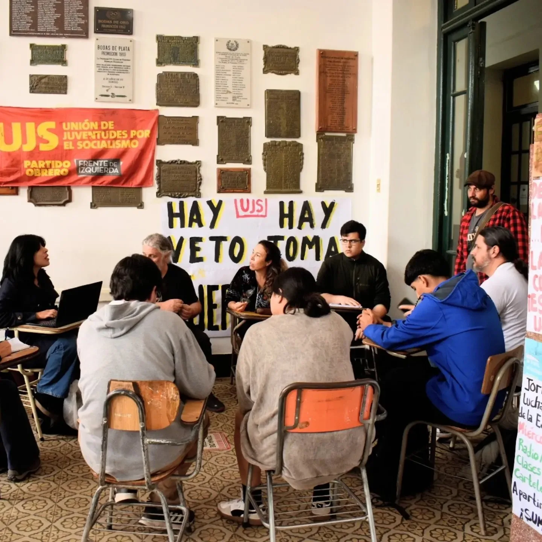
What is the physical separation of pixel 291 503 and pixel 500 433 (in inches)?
42.1

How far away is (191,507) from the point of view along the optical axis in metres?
3.02

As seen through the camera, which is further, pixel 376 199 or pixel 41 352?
pixel 376 199

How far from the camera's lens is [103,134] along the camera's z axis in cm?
493

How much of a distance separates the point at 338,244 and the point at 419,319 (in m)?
2.54

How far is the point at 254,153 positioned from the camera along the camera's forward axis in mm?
5160

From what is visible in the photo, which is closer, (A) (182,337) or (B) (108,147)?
(A) (182,337)

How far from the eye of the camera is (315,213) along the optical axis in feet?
17.4

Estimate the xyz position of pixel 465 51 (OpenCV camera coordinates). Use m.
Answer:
(1.47, -1.66, 4.78)

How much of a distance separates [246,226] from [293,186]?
513 millimetres

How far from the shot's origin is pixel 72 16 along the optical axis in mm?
4770

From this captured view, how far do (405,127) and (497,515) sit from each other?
313cm

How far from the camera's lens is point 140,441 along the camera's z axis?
2311 millimetres

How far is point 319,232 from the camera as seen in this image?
17.5 ft

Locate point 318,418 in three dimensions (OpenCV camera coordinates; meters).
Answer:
(0.17, 0.53, 2.26)

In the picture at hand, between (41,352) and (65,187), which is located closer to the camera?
(41,352)

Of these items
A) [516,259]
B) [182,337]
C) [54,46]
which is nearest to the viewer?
[182,337]

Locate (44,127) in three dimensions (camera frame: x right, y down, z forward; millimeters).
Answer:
(-1731, -1096, 4836)

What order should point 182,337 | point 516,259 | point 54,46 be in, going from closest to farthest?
point 182,337 < point 516,259 < point 54,46

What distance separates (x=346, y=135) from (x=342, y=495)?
10.3ft

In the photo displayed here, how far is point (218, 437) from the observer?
3.89 meters

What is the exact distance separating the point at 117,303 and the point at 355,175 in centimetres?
332

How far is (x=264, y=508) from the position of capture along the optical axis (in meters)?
2.84
